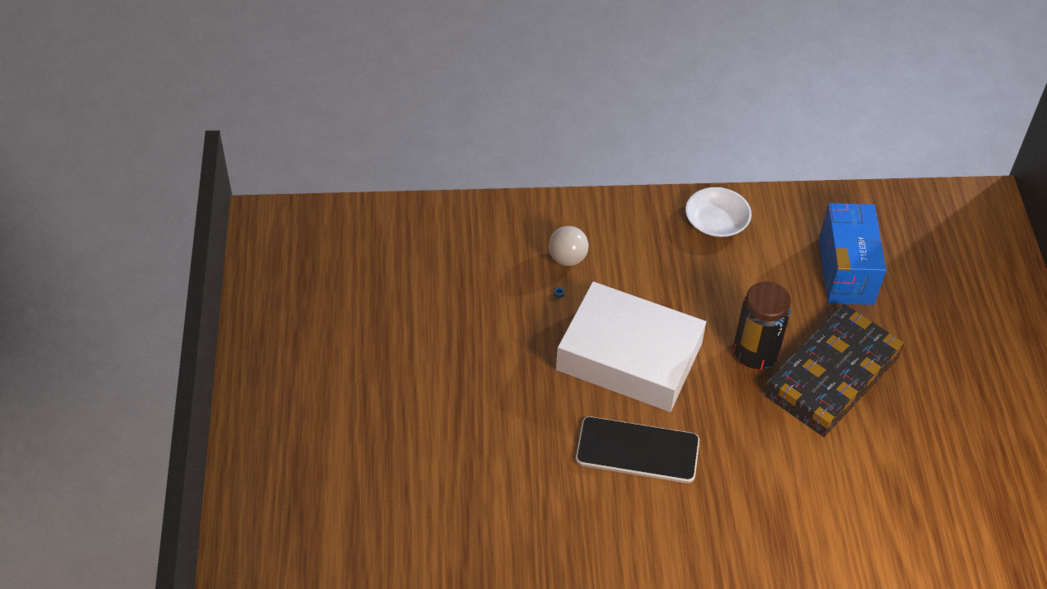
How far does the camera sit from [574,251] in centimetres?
207.8

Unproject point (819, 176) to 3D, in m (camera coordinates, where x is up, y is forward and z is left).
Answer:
(0.273, 3.426, -0.682)

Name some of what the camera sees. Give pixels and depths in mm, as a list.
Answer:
- jar [761, 325]: 1931 mm
- ball [568, 245]: 2076 mm

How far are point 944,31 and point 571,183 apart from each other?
109.6 cm

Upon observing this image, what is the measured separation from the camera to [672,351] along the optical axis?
1.963 m

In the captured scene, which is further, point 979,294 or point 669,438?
point 979,294

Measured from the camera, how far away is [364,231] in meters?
2.151

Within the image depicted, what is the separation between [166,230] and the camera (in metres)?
3.280

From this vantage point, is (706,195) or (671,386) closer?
(671,386)

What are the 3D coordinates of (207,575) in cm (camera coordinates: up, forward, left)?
(-34.1, 180.2, 38.4)

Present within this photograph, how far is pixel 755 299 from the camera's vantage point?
1931mm

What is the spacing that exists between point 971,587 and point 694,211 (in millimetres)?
671

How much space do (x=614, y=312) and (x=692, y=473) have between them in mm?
246

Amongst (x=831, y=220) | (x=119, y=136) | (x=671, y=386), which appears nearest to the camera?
(x=671, y=386)

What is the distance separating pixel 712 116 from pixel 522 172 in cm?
49.1

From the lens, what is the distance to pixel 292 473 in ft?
6.216

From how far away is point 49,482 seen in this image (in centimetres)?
287.5

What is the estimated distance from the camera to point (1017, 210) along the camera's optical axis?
220.4 cm
